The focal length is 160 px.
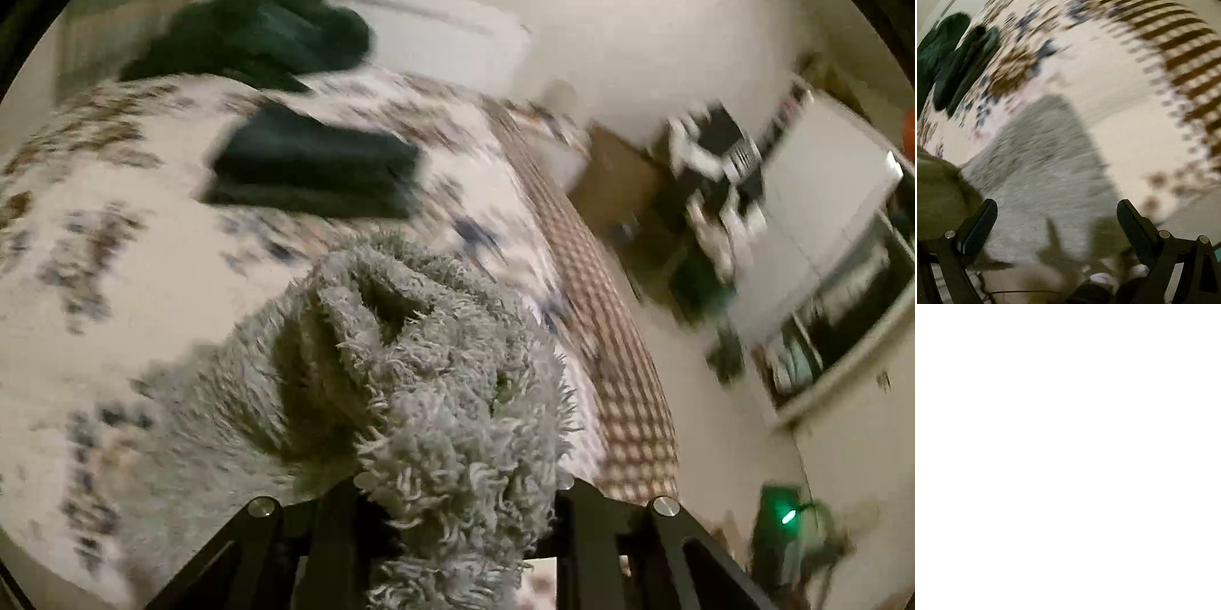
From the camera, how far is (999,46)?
1.143 ft

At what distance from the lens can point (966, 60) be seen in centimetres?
35.0

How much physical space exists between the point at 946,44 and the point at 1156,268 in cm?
136.8

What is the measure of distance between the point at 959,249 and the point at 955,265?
18 mm

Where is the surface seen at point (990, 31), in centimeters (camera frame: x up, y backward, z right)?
(39.2, -35.2, -24.2)

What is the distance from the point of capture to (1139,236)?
0.079m

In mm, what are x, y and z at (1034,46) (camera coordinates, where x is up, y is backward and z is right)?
(227, -278, -69)

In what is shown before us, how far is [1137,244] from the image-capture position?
78mm

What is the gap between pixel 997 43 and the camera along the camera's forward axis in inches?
13.98

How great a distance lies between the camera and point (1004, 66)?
315mm

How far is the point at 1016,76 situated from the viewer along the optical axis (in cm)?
28.7

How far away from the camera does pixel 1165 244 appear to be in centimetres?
5.9

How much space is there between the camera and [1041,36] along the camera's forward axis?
0.274 metres

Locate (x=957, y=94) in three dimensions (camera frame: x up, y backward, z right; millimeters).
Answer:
(196, -403, -365)

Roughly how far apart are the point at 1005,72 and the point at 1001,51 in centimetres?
10.1
